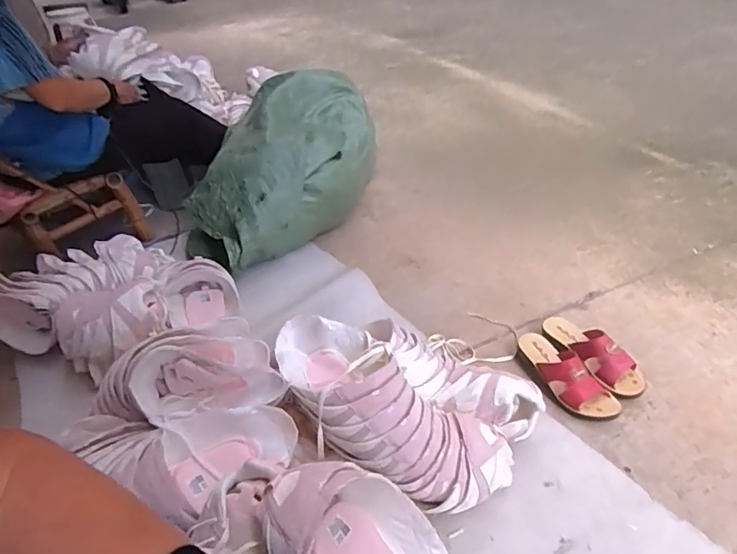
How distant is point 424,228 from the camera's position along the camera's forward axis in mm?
1445

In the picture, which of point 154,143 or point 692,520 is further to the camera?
point 154,143

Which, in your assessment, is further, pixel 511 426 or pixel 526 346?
pixel 526 346

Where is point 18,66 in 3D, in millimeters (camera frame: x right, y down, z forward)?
(-740, -444, 1056)

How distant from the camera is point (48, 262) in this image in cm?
117.5

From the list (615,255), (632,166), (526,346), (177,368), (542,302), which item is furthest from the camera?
(632,166)

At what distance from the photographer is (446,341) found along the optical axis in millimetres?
1090

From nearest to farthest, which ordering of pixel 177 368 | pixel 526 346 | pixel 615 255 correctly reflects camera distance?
pixel 177 368 → pixel 526 346 → pixel 615 255

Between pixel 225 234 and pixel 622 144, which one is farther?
pixel 622 144

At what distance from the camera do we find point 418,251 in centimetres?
137.4

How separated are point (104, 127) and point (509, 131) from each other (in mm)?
1357

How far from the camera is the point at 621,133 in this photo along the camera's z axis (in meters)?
1.813

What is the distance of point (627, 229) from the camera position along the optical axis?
1363 millimetres

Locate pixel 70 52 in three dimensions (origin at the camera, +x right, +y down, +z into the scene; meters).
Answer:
(-0.772, -0.583, 1.296)

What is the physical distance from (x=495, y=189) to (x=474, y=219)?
0.619 ft

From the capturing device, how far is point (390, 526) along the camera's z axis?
1.943 ft

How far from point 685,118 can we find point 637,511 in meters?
1.607

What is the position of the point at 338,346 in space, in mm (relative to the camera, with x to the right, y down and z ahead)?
(-49, 113, 818)

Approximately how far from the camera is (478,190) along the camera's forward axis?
1571 millimetres

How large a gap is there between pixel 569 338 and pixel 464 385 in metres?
0.331

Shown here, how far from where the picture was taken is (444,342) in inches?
42.71

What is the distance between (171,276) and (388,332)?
1.806ft

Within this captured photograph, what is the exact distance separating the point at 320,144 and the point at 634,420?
937 millimetres
